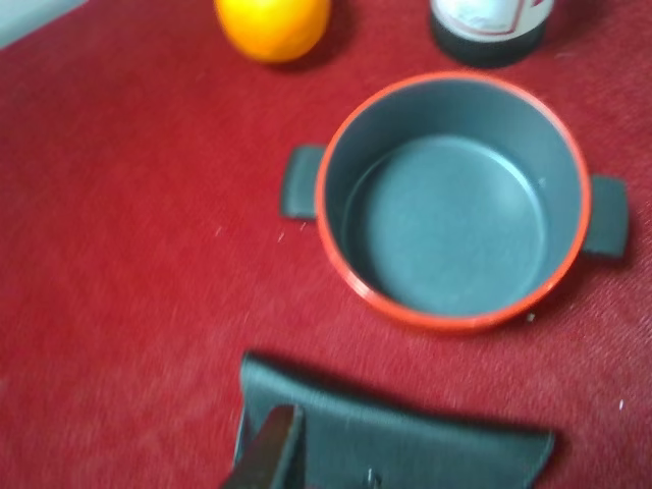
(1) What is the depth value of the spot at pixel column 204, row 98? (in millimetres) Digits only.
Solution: 445
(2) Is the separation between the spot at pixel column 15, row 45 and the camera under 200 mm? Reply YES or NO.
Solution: NO.
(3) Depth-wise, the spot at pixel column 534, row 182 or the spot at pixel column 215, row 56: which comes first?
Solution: spot at pixel column 534, row 182
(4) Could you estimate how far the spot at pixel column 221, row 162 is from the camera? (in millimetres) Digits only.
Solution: 429
